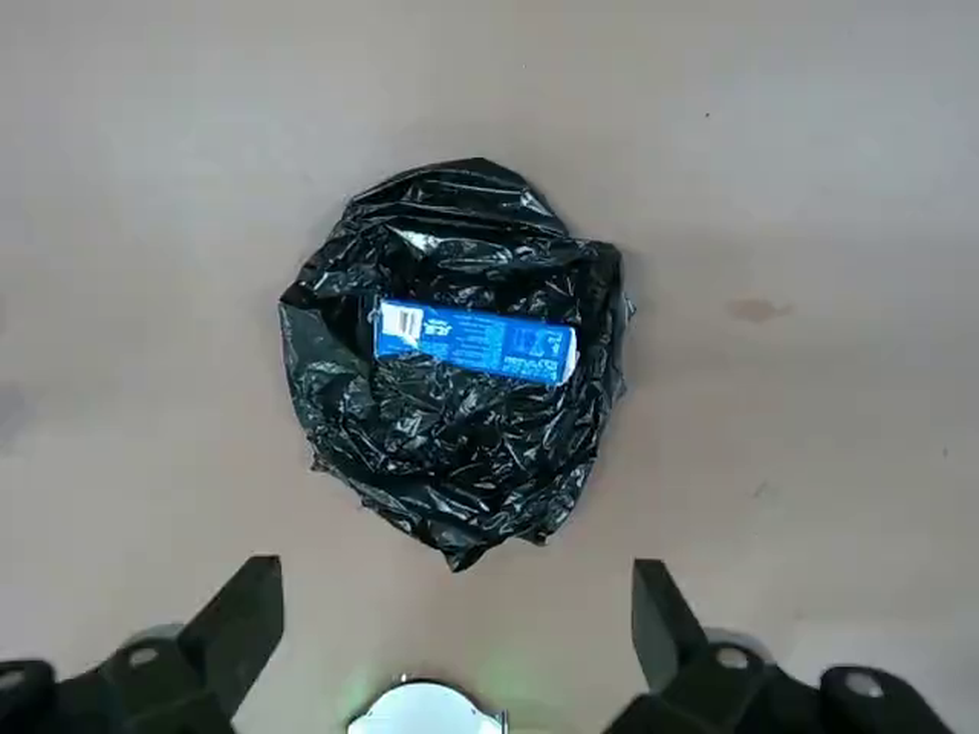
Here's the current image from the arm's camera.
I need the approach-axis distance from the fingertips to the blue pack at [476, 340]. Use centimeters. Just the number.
38.8
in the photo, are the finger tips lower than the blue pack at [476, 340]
yes
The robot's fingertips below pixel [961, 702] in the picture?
no
